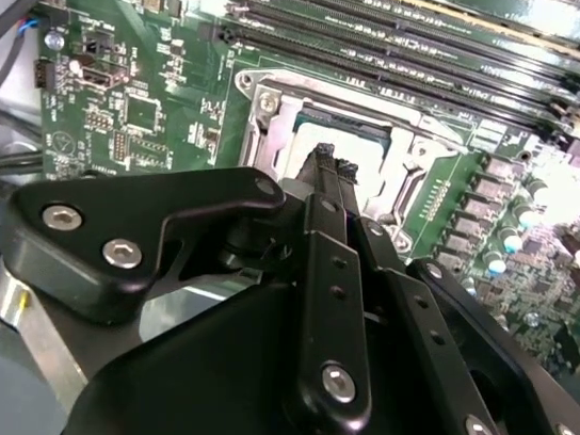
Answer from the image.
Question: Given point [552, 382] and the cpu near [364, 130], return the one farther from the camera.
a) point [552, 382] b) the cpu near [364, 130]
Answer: b

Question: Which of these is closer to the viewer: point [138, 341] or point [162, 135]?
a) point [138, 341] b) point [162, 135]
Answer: a

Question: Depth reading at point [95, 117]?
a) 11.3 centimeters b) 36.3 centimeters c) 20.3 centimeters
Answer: c

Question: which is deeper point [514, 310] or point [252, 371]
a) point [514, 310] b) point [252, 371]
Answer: a

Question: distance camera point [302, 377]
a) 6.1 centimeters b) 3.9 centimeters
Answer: a

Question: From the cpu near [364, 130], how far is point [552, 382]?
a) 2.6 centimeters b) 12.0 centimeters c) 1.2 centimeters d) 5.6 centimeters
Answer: b

